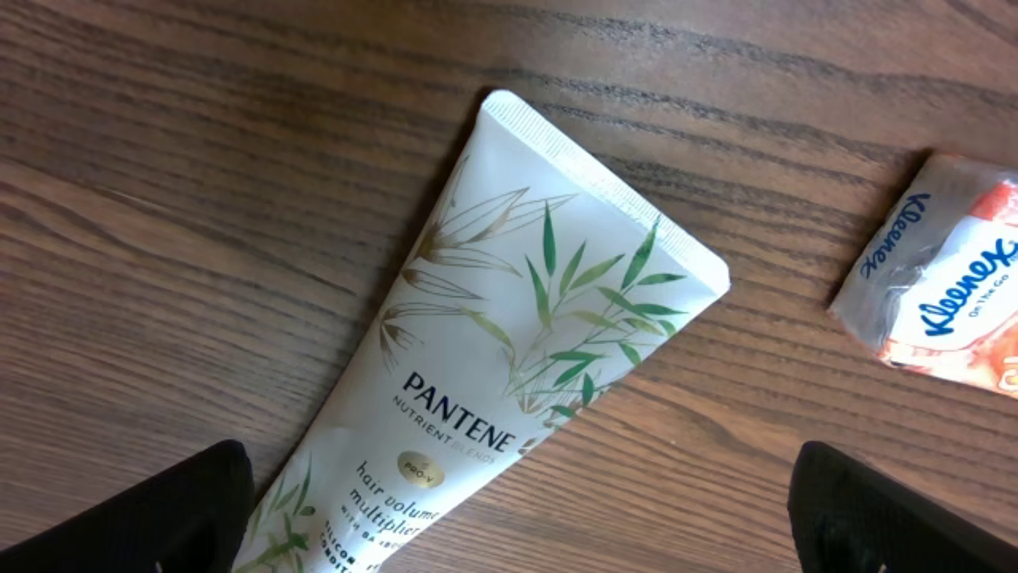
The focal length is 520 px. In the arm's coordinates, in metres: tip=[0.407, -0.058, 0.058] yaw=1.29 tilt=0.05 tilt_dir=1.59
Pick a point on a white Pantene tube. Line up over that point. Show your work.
White Pantene tube: pixel (552, 280)
Where the gripper would land: (500, 369)
Offset right in the image ≈ 0.013 m
Offset up in the image ≈ 0.019 m
Image right, in the arm's axes = (cos(yaw), sin(yaw)) = (cos(1.29), sin(1.29)) = (0.277, 0.961)
Image up, in the arm's axes = (-sin(yaw), cos(yaw)) = (-0.961, 0.277)
Move = offset right × image right + offset up × image up = 0.013 × (0.277, 0.961) + 0.019 × (-0.961, 0.277) = (-0.015, 0.018) m
Target = tip + move = (0.407, -0.058) + (-0.015, 0.018) = (0.392, -0.040) m
Distance to move = √((-0.015)² + 0.018²) = 0.023 m
Already lined up (within 0.02 m)? 0.023 ≥ 0.02, so no
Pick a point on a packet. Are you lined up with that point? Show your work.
Packet: pixel (924, 303)
Where the gripper would land: (500, 369)
Offset right in the image ≈ 0.106 m
Offset up in the image ≈ 0.014 m
Image right, in the arm's axes = (cos(yaw), sin(yaw)) = (cos(1.29), sin(1.29)) = (0.277, 0.961)
Image up, in the arm's axes = (-sin(yaw), cos(yaw)) = (-0.961, 0.277)
Move = offset right × image right + offset up × image up = 0.106 × (0.277, 0.961) + 0.014 × (-0.961, 0.277) = (0.016, 0.106) m
Target = tip + move = (0.407, -0.058) + (0.016, 0.106) = (0.423, 0.048) m
Distance to move = √(0.016² + 0.106²) = 0.107 m
Lined up (within 0.02 m)? 0.107 ≥ 0.02, so no
